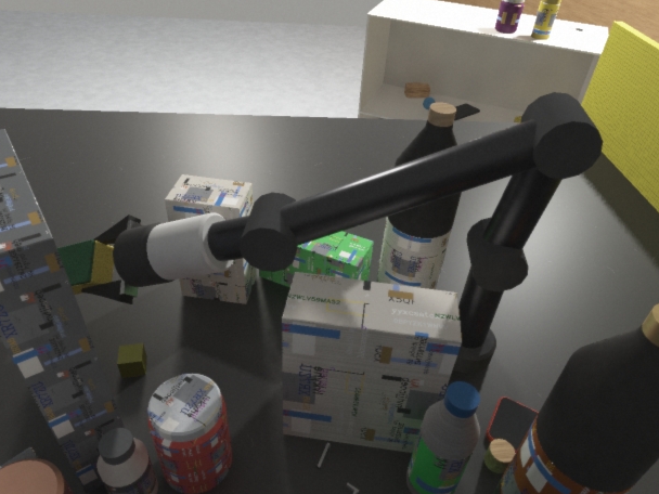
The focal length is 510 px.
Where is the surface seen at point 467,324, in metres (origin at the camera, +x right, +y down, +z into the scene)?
(0.175, 0.098, 0.639)

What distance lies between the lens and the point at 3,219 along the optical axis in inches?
14.34

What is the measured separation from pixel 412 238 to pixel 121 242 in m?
0.353

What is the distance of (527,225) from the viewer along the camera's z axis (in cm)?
53.2

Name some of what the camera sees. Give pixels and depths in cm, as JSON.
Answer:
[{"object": "jar", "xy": [191, 432], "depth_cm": 46.4}, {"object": "bottle", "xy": [126, 468], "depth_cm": 47.5}, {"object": "cube", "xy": [132, 360], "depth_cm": 62.8}]

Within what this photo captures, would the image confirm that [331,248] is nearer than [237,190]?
No

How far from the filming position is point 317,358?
49.5cm

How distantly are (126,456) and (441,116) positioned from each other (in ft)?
1.550

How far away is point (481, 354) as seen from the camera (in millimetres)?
655

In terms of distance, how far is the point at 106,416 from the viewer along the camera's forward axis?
1.586ft

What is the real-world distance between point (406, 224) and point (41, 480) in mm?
457

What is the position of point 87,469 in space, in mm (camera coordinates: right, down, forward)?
(-242, 223, 510)

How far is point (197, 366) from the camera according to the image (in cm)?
66.0

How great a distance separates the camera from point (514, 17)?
1418mm

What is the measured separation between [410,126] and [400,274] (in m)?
0.642

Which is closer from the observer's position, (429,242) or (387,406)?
(387,406)

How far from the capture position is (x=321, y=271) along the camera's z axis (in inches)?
28.74

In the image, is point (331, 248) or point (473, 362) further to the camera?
point (331, 248)
